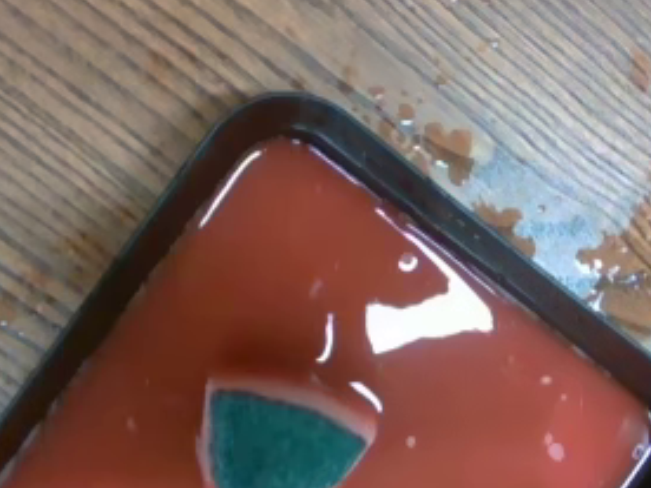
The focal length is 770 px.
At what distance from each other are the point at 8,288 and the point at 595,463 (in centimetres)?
20.1

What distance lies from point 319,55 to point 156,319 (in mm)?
99

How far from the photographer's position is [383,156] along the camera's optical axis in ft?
0.820

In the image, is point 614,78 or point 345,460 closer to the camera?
point 345,460

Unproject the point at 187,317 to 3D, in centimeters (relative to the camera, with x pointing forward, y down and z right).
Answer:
(24.3, 2.3, -4.3)

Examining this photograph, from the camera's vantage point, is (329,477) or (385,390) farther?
(385,390)

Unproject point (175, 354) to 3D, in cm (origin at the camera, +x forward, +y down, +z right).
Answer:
(24.3, 3.5, -4.7)

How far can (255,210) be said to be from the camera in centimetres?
24.3

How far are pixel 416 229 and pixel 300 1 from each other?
82 mm

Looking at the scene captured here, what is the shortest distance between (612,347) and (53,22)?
0.685ft

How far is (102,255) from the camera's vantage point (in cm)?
24.3

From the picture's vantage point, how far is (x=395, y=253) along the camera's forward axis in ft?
0.812

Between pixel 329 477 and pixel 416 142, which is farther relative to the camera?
pixel 416 142

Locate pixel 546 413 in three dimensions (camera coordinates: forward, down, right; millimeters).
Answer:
(253, 57, 74)

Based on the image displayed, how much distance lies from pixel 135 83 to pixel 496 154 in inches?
4.65

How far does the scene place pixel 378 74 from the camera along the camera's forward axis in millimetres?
251

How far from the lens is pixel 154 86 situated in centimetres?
24.4

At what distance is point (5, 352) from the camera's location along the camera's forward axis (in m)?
0.240

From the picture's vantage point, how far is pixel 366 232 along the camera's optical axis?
0.808 ft

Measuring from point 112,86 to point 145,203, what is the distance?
0.124ft

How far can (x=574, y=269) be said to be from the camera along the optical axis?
0.844 feet
